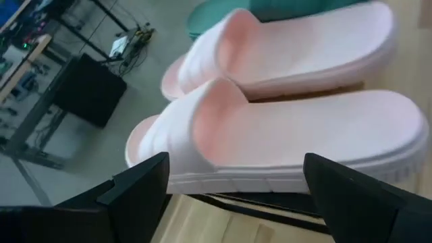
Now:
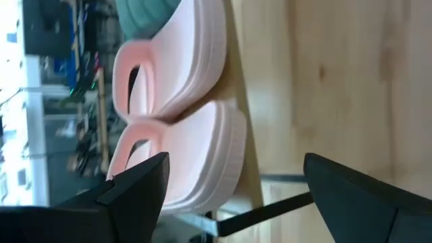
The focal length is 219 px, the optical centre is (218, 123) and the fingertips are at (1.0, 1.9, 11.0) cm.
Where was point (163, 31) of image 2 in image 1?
[292, 22]
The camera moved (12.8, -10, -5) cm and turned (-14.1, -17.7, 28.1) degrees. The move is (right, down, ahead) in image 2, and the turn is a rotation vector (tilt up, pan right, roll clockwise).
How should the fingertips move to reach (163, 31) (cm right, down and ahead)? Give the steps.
Match in image 1: (292, 22)
Lens distortion: small
Without the rotation = (292, 22) rotated by (14.1, 17.7, -28.1) degrees = (303, -127)
Disparity in y = -127 - 31 = -158 px
Pixels from centre = -127 - 123 = -250 px
Depth = (focal length * move down - pixels from centre * move ahead) / disparity = (219 * (-10) - (-250) * (-5)) / (-158) = (-2190 - 1250) / (-158) = -3440 / (-158) = 21.8 cm
Right of the camera = (x - centre x) * depth / focal length = (163 - 218) * 21.8 / 219 = -5.5 cm
Down from the camera = (y - centre y) * depth / focal length = (31 - 123) * 21.8 / 219 = -9.2 cm
From the fingertips = (right, down, depth) - fingertips = (-5.5, -9.2, 21.8) - (1.0, 1.9, 11.0) = (-6.5, -11.1, 10.8) cm
Between the fingers? no
